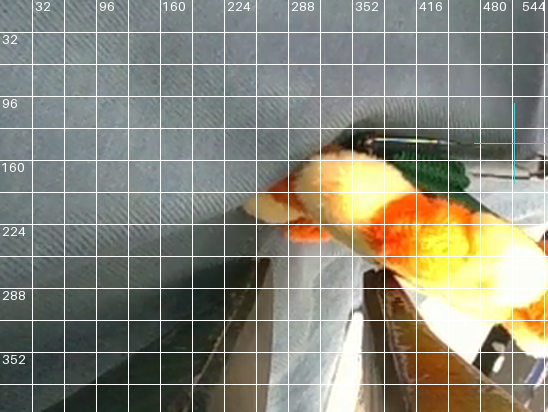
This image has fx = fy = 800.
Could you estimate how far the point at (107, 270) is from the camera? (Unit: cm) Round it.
12 centimetres, roughly.

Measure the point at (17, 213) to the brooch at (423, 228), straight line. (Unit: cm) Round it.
I get 6 centimetres.

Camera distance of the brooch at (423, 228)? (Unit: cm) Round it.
That's 12 centimetres.

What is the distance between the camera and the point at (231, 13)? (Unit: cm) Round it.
Looks like 12 centimetres.

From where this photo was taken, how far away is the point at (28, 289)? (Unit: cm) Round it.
It's about 11 centimetres away.

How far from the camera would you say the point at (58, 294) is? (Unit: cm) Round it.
The camera is 12 centimetres from the point at (58, 294).

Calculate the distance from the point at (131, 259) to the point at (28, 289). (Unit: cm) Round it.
About 2 centimetres.

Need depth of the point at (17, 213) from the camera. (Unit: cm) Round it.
It's about 10 centimetres away.

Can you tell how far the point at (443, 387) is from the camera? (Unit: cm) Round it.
9 centimetres or so.

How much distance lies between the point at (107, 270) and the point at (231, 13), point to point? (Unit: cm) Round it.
Close to 4 centimetres.

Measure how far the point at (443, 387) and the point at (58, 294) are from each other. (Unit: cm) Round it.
The distance is about 6 centimetres.

